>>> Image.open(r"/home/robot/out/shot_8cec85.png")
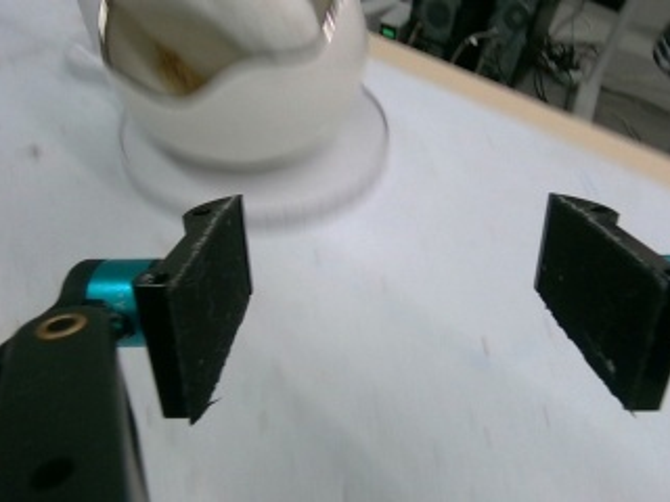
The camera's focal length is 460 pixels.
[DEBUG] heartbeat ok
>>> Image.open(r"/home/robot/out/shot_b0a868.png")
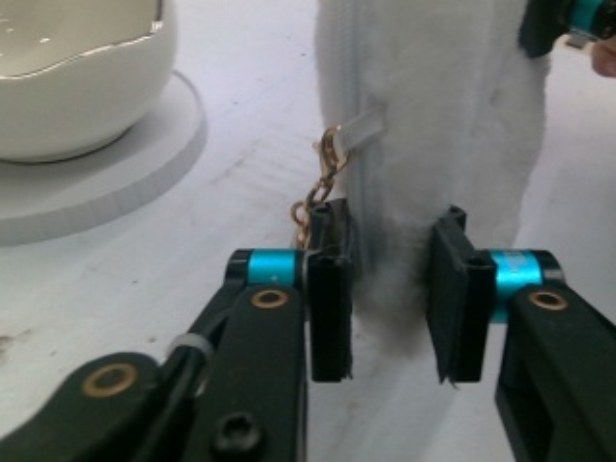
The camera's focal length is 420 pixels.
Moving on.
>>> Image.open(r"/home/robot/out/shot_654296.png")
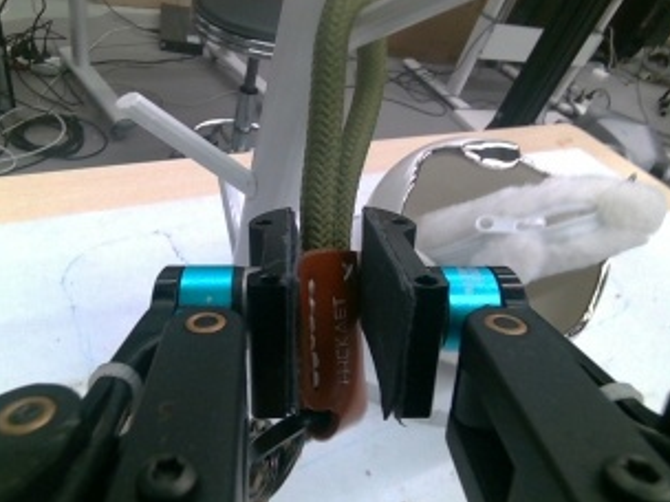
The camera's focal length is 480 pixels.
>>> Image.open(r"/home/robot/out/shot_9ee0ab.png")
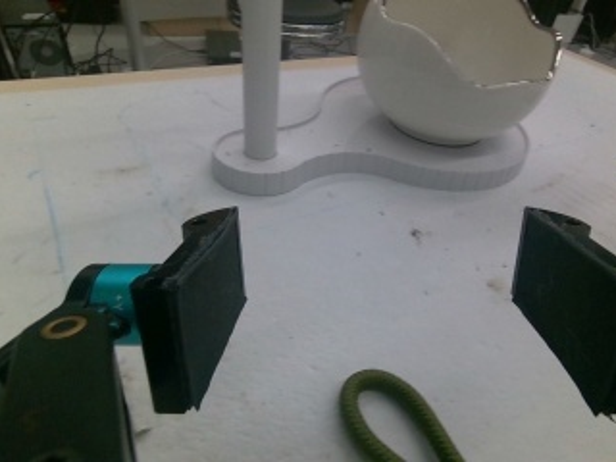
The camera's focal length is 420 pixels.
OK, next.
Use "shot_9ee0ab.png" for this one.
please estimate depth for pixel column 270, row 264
20.6 centimeters
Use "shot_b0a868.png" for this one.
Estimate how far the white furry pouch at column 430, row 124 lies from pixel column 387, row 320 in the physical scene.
5.6 centimeters
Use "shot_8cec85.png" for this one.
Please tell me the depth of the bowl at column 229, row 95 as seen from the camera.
19.4 centimeters
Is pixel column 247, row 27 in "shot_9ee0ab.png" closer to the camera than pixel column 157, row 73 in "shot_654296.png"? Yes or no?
yes
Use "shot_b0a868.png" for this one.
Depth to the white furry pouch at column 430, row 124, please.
9.5 centimeters
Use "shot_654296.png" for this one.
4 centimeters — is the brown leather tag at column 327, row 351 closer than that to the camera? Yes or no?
no
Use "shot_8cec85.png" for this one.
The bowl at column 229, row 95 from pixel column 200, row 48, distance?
2.4 centimeters
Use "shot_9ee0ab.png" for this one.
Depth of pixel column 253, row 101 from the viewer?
23.5 centimeters
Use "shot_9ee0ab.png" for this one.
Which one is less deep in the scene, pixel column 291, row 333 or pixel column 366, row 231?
pixel column 291, row 333
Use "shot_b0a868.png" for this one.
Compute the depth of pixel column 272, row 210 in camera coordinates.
21.5 centimeters
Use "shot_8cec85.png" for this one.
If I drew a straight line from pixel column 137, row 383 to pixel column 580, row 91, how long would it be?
163.6 centimeters
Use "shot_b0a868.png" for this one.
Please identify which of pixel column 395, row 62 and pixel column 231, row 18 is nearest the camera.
pixel column 395, row 62
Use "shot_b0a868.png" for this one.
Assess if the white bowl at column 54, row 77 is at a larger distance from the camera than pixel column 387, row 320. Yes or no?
yes
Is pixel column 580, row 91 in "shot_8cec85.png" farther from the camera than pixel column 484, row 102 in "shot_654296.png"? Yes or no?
no
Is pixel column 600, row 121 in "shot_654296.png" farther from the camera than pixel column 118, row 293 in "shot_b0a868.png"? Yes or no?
yes
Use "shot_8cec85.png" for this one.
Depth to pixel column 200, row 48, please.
19.5 centimeters
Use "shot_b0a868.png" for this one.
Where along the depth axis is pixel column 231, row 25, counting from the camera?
39.2 centimeters
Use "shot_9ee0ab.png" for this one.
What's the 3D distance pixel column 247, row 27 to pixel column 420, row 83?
10.5 centimeters
